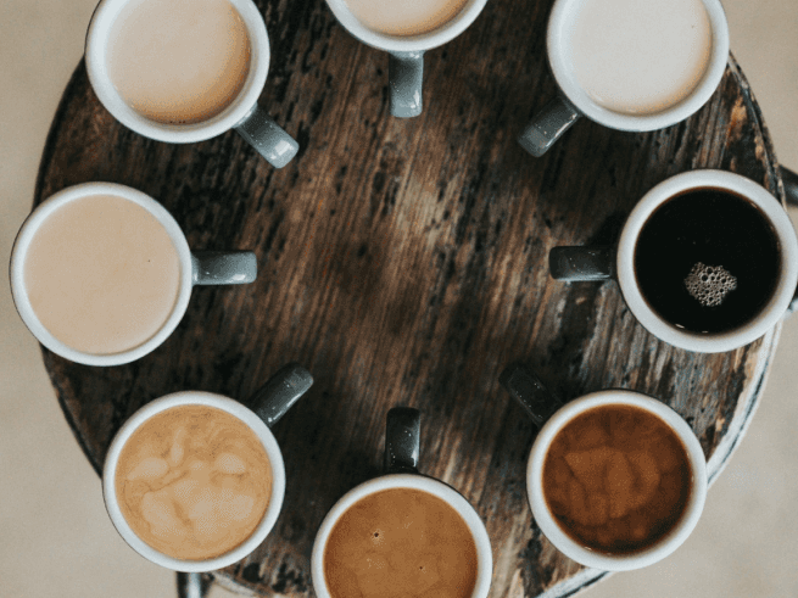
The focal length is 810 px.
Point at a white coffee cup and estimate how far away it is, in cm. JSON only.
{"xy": [185, 255], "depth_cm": 38.1}
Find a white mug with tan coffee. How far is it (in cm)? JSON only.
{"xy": [109, 272], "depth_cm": 39.6}
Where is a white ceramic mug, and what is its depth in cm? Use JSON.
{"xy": [629, 242], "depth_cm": 37.1}
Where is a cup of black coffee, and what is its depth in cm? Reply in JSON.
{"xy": [698, 260], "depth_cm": 40.4}
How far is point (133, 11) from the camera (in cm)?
40.1
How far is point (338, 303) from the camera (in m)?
0.43
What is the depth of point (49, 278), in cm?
39.4
